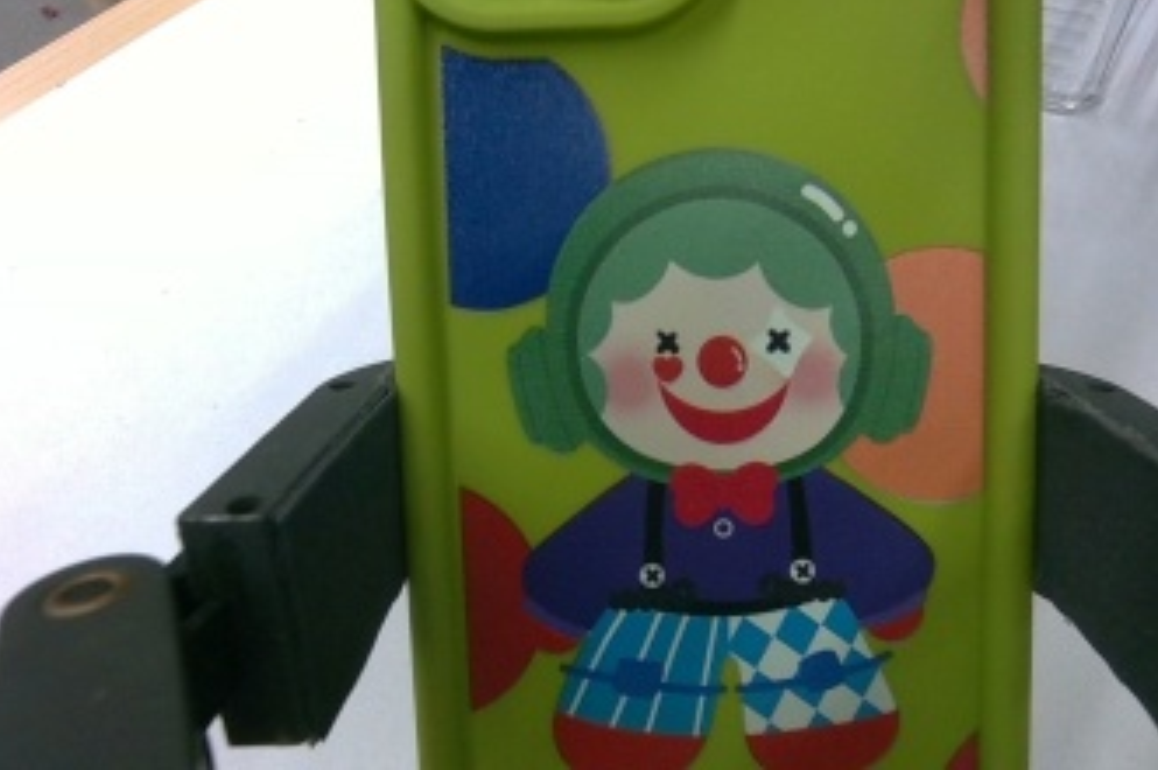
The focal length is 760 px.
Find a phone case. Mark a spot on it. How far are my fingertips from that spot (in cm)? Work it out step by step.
Where the fingertips would meet: pixel (715, 394), depth ≈ 11.2 cm
Phone case: pixel (711, 113), depth ≈ 7.6 cm
Forward = object depth - fingertip depth = 7.6 - 11.2 = -3.6 cm
Right of the fingertips ≈ -0.4 cm
Down from the fingertips ≈ -3.0 cm
Total distance = √(forward² + right² + down²) = √((-3.6)² + (-0.4)² + (-3.0)²) = 4.7 cm
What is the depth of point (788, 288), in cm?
7.7
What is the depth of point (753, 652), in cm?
8.1
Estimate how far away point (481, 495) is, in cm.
8.1
